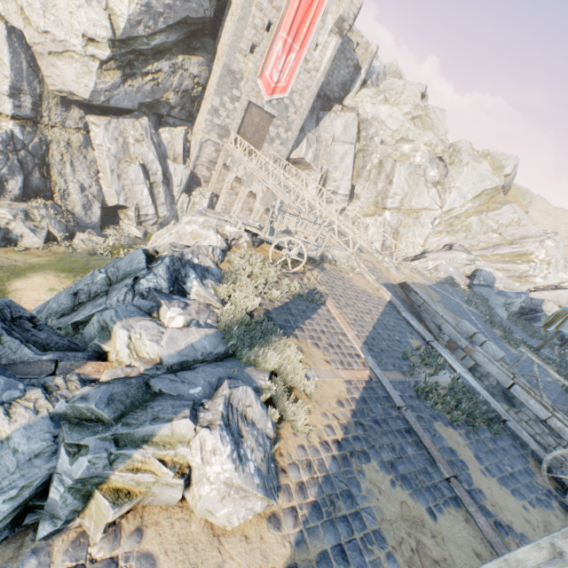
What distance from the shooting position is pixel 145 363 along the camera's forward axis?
13.4 feet

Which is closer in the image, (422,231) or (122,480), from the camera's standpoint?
(122,480)

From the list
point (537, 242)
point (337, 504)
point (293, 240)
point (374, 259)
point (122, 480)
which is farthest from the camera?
point (537, 242)

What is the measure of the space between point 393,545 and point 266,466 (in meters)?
2.08

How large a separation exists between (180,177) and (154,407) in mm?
24777

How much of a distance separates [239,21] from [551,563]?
29079mm

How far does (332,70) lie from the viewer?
2922 cm

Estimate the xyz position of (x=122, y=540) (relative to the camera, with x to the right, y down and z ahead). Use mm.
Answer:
(-1532, 2421, 2686)

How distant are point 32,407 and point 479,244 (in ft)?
113

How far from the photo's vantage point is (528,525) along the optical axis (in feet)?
17.3

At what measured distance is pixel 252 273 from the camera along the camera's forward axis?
317 inches

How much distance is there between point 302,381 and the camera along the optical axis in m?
5.25

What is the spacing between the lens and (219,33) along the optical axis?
22.9 meters

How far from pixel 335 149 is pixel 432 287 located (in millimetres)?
20379

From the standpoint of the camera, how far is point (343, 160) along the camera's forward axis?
31.5 metres

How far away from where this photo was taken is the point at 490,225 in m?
30.2

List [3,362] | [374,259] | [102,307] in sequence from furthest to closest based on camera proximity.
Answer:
1. [374,259]
2. [102,307]
3. [3,362]

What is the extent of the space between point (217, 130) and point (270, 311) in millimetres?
23297

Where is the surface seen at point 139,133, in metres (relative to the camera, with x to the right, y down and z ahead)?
(-10.97, -11.45, 21.61)

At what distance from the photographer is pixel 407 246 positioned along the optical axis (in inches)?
1205

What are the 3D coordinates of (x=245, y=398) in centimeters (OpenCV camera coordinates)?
(-54, 160, 399)

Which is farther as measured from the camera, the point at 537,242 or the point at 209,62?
the point at 537,242

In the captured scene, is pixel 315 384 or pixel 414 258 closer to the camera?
pixel 315 384
